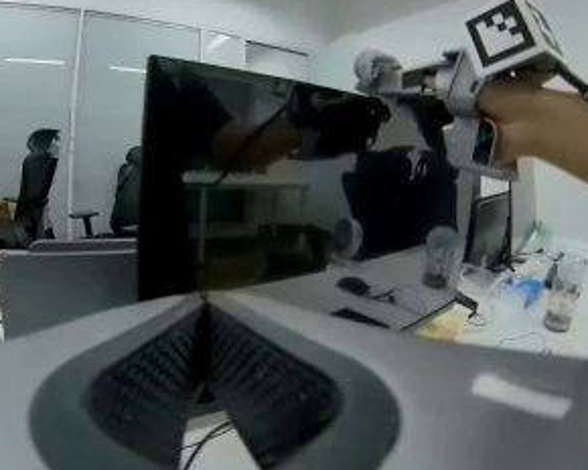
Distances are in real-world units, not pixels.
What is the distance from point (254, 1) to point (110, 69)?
1.793 m

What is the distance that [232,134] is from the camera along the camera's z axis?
0.253 m

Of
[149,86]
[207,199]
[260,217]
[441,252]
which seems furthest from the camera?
[441,252]

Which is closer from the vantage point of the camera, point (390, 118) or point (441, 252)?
point (390, 118)

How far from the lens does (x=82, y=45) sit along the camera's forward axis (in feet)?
5.835

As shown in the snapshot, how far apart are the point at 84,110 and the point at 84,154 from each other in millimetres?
395

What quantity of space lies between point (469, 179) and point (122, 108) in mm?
2575

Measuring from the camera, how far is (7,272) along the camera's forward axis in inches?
10.48

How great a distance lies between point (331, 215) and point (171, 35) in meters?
2.834

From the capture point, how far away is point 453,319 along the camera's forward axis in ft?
2.308

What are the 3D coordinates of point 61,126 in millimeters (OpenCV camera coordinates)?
(-1873, -818, 1894)

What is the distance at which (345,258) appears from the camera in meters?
0.390

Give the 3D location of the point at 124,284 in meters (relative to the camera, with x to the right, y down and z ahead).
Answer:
(-0.209, 0.074, 0.359)

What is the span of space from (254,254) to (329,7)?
13.805 ft

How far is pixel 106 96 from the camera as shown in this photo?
6.725 ft

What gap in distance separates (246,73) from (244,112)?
3.6cm

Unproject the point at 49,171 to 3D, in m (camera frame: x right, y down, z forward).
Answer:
(-1.585, -0.346, 1.556)

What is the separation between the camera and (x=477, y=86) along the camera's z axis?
0.842ft

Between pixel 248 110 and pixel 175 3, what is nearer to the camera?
pixel 248 110

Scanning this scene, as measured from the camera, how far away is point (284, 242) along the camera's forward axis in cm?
32.2

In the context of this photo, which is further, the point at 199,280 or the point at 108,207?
the point at 108,207

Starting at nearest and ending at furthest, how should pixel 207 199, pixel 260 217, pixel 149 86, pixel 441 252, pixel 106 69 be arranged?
pixel 149 86 < pixel 207 199 < pixel 260 217 < pixel 441 252 < pixel 106 69

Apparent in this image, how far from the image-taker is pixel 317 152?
0.319m
